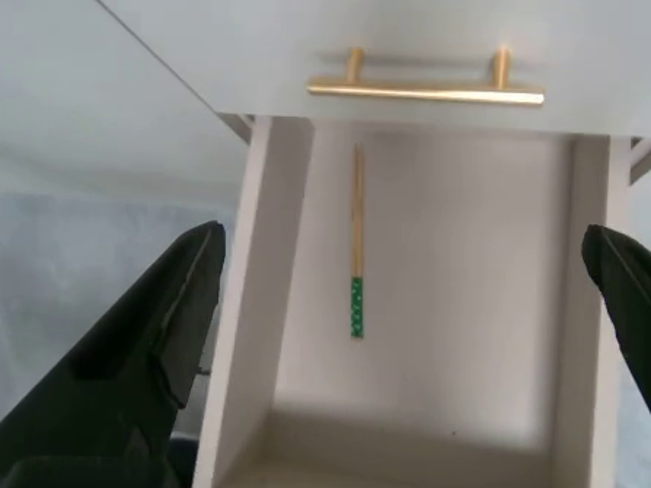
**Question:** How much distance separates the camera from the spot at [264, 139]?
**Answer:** The spot at [264, 139] is at a depth of 19.1 inches.

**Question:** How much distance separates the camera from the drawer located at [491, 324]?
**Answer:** The drawer located at [491, 324] is at a depth of 21.6 inches.

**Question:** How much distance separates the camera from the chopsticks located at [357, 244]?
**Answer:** The chopsticks located at [357, 244] is at a depth of 23.7 inches.

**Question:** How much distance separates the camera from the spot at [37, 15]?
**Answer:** The spot at [37, 15] is at a depth of 12.5 inches.

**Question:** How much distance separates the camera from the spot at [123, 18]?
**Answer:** The spot at [123, 18] is at a depth of 12.2 inches.

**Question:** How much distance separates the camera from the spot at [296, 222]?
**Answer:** The spot at [296, 222] is at a depth of 23.3 inches.

